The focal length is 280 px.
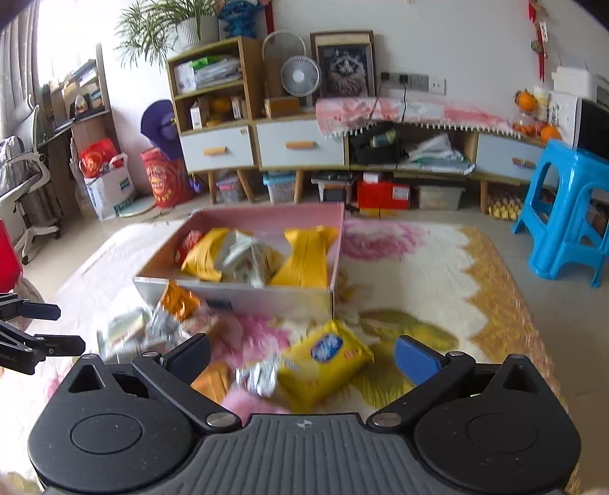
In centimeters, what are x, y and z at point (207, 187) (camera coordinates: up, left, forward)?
(42.7, 51.2, 136.8)

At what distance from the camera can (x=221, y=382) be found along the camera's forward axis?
236 millimetres

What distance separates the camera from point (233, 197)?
1.360 meters

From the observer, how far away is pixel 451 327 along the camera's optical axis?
0.269 meters

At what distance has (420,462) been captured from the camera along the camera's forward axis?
41mm

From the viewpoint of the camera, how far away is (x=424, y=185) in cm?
109.4

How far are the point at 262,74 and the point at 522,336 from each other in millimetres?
1324

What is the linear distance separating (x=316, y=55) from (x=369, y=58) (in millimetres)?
240

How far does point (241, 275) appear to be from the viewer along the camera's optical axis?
12.60 inches

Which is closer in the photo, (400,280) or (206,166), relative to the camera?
(400,280)

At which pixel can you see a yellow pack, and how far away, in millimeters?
(324, 360), 233 millimeters

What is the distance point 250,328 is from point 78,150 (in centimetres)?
195.2

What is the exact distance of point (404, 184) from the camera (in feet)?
3.635

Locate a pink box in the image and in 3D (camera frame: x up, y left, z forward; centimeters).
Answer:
(267,215), at (8.6, 6.2, 44.5)

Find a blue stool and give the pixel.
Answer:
(567, 206)

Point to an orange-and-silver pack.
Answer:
(175, 305)

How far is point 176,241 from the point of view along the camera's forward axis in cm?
40.2

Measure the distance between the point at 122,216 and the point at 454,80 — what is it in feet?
6.513

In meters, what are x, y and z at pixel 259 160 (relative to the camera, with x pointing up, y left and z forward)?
(0.477, 0.205, 1.166)

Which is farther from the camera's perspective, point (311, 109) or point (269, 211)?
point (311, 109)

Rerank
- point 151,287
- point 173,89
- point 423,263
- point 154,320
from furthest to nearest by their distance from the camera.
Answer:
point 173,89 > point 423,263 > point 151,287 > point 154,320
